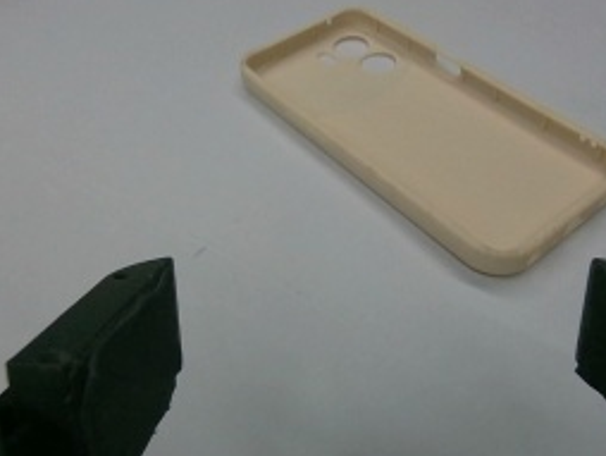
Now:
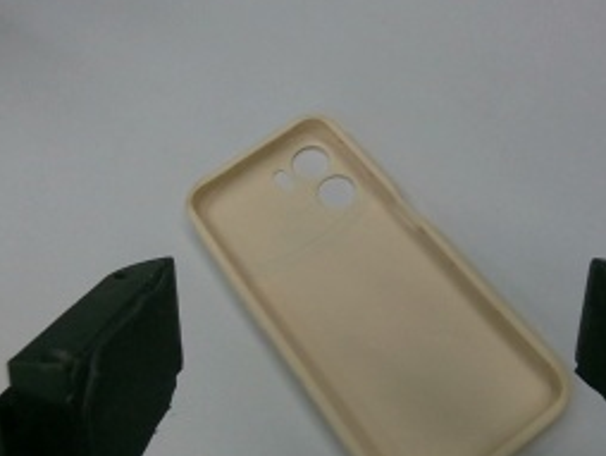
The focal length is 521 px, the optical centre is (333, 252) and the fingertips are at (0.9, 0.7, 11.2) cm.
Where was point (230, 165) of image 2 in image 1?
[281, 40]
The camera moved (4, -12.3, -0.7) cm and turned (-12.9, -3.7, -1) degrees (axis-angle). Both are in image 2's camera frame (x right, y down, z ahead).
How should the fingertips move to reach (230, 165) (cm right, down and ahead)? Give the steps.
In image 1: (281, 40)
Lens distortion: small
With the camera's turn undone = (281, 40) rotated by (12.9, 3.7, 1) degrees = (316, -113)
Shift in y = -113 - 165 = -278 px
Pixels from centre = -113 - 252 = -365 px
Depth = (focal length * move down - pixels from centre * move ahead) / shift = (521 * (-12.3) - (-365) * (-0.7)) / (-278) = (-6408.3 - 255.5) / (-278) = -6663.8 / (-278) = 24.0 cm
Right of the camera = (x - centre x) * depth / focal length = (230 - 333) * 24.0 / 521 = -4.7 cm
Down from the camera = (y - centre y) * depth / focal length = (165 - 252) * 24.0 / 521 = -4.0 cm
From the fingertips = (right, down, depth) - fingertips = (-4.7, -4.0, 24.0) - (0.9, 0.7, 11.2) = (-5.6, -4.7, 12.8) cm
Between the fingers? no
